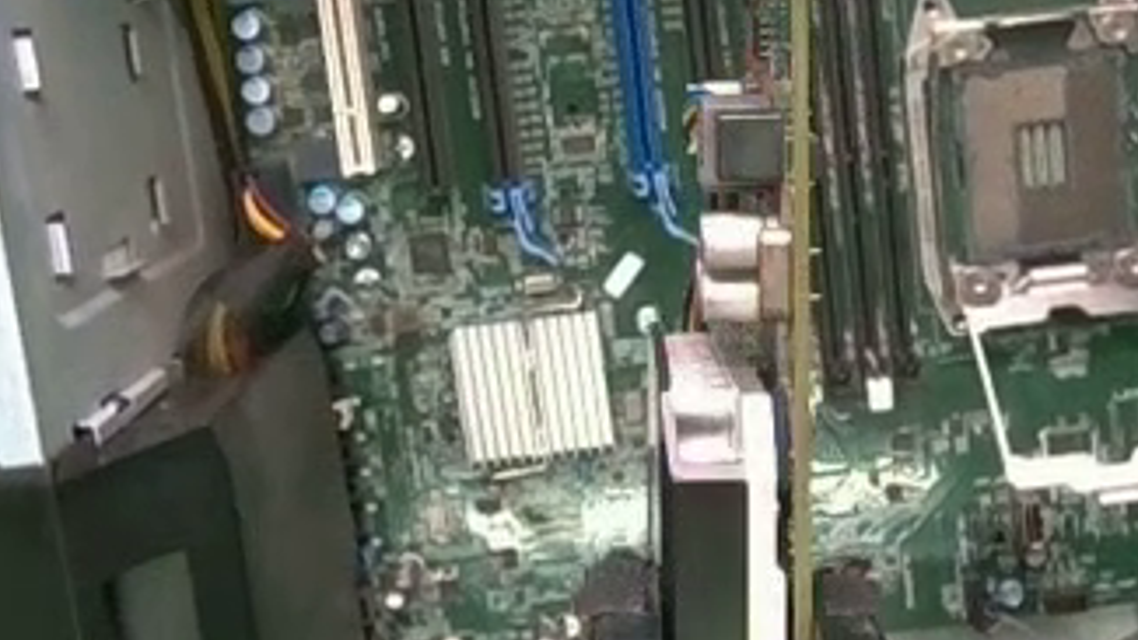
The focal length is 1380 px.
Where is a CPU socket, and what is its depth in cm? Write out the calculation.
Pixel: (1031, 113)
Edges: (1028, 17), (1055, 313)
Apparent size = sqrt((1055 - 1028)^2 + (313 - 17)^2) = 297 px
Real size ≈ 8.7 cm
Depth = focal length * real size / apparent size = 1380 * 8.7 / 297 = 40.4 cm
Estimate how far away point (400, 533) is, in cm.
41.7
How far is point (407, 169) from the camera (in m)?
0.403
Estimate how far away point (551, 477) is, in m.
0.415
